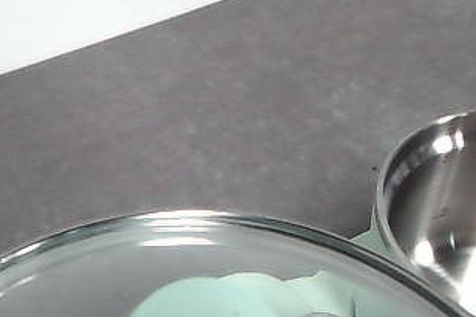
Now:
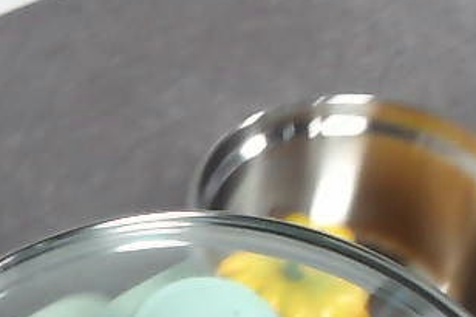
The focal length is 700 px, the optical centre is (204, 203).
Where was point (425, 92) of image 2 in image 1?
out of view
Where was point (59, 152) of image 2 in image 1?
[230, 143]
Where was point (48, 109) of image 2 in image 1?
[221, 103]
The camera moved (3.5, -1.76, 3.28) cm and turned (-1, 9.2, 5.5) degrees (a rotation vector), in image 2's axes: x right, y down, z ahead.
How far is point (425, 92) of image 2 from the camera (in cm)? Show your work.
Match in image 1: out of view, so can't triangulate
Estimated depth ≈ 59.2 cm
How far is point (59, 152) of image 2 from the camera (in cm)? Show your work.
Match in image 1: (230, 143)
Lens distortion: small
Without the rotation = (230, 143) rotated by (1, -9.2, -5.5) degrees = (111, 133)
Disparity in x = 111 - 59 = 52 px
Pixels from centre = 111 - 204 = -93 px
Depth = (focal length × move right - pixels from centre × move ahead) / disparity = (700 × 3.5 - (-93) × 3.28) / 52 = (2450 - (-305.04)) / 52 = 2755.04 / 52 = 53.0 cm
